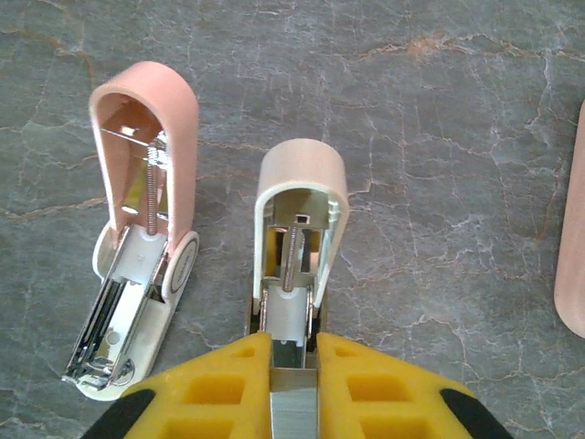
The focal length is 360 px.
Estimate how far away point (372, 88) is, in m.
0.161
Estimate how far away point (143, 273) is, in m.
0.120
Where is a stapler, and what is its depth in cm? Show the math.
Position in the image: (302, 209)
Edges: (254, 247), (333, 259)
Size in the image = √((333 − 254)² + (259 − 247)²) = 80 px
Real size ≈ 2.0 cm
Depth = focal length × real size / size in the image = 360 × 2.0 / 80 = 9.0 cm
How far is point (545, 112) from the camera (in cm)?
16.6
